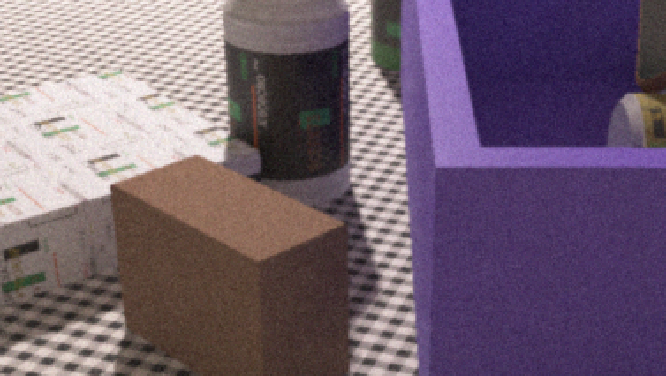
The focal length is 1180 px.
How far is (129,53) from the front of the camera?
794 millimetres

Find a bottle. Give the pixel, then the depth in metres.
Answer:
(290,62), 0.552 metres

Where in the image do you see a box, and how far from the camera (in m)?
(234, 281), 0.415 m

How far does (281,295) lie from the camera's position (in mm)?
413

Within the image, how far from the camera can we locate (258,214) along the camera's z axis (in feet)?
1.422

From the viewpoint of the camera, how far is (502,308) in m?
0.355
